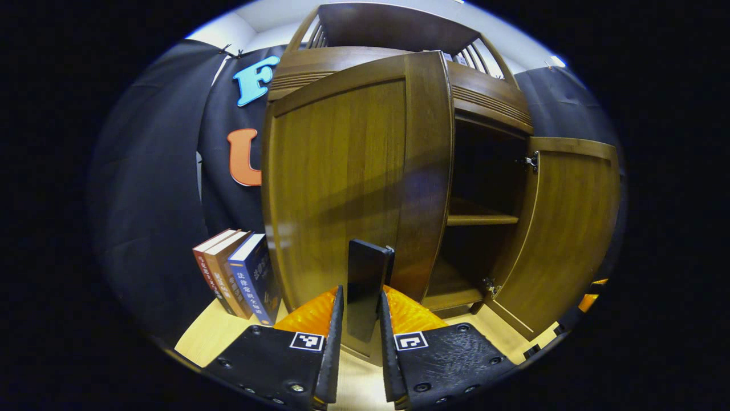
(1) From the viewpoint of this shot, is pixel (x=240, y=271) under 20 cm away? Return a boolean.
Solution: false
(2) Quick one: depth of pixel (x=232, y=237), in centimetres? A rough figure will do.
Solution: I'd say 40 cm.
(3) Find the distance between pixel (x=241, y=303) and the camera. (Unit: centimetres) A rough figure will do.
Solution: Looks like 36 cm.
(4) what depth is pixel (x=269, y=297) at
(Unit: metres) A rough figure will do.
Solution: Looks like 0.42 m.
